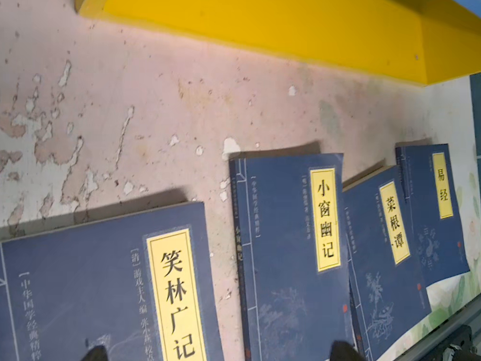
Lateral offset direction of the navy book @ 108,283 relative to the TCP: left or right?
Left
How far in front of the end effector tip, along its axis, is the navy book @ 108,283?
8.4cm
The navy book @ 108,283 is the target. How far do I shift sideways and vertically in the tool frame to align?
6.4cm to the left, 5.5cm down
